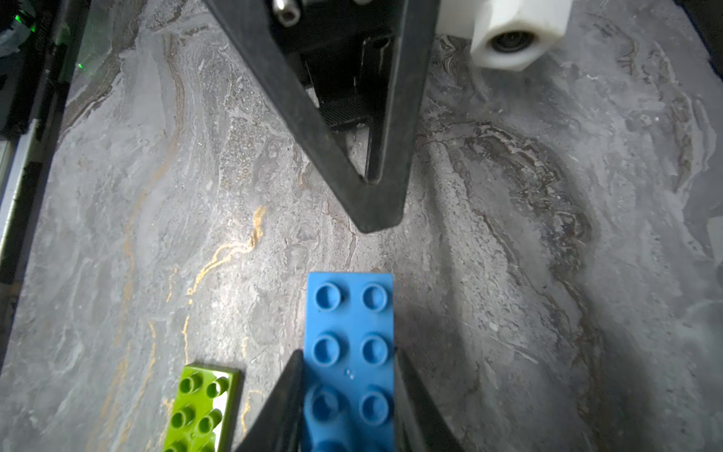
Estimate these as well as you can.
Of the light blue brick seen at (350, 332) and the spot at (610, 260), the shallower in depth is the light blue brick seen at (350, 332).
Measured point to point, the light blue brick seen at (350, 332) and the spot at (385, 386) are 2.0 centimetres apart.
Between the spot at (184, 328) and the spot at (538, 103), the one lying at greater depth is the spot at (538, 103).
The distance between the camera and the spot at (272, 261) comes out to 17.3 centimetres.
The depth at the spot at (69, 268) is 17.7 centimetres.
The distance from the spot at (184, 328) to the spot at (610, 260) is 28.5 centimetres.
